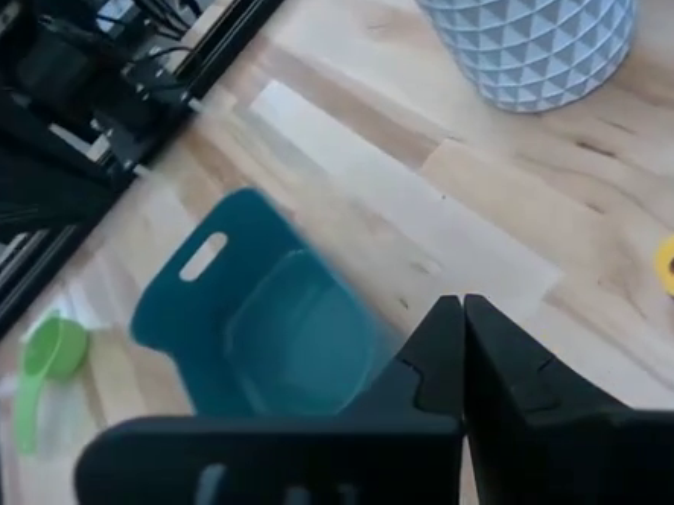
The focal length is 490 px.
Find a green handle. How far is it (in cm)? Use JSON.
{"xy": [29, 388], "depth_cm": 50.2}
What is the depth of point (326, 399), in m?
0.348
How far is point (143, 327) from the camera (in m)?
0.367
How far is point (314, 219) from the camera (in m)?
0.436
